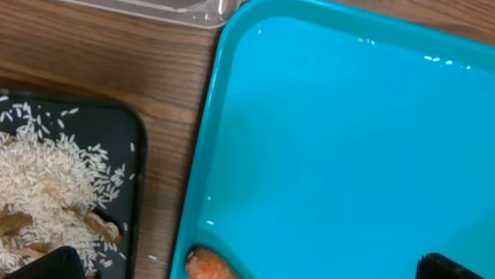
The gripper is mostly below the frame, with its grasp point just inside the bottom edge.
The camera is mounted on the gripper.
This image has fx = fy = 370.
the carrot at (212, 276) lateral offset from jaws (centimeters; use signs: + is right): -2.7
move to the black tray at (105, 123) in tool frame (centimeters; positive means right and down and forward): -10.1, 3.5, 16.6
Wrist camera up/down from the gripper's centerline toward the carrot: down
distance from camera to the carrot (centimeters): 26.3
